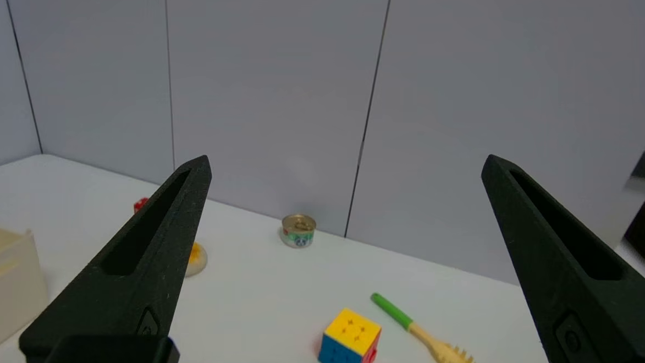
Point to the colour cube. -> column 349, row 340
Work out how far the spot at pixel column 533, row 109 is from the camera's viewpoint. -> about 52 cm
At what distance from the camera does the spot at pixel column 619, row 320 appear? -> about 6 cm
